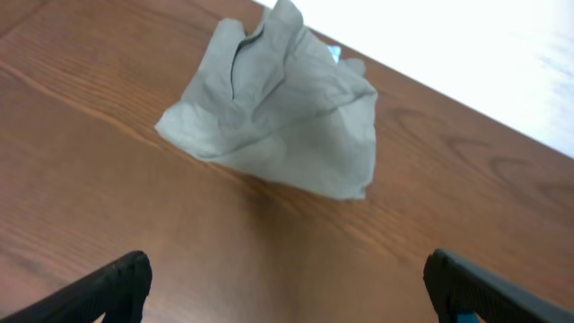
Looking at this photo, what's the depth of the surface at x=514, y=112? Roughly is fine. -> Around 56 centimetres.
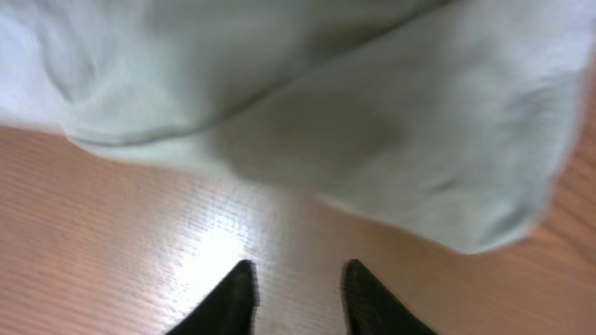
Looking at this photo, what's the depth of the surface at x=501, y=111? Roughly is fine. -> Around 19 centimetres.
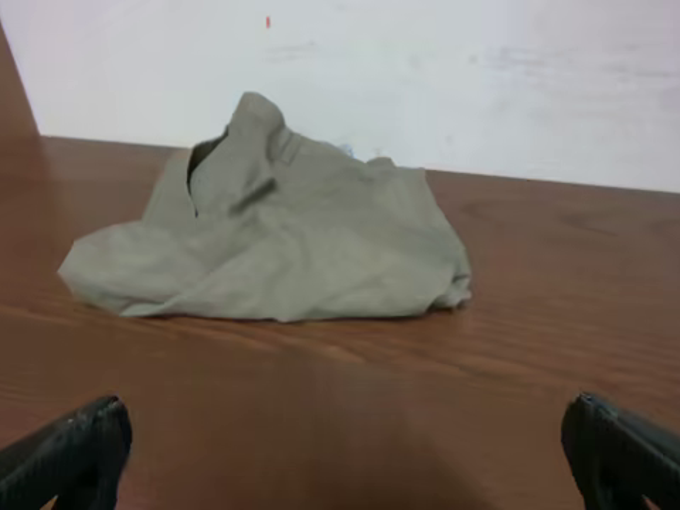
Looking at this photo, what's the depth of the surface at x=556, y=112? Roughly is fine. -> Around 55 centimetres.
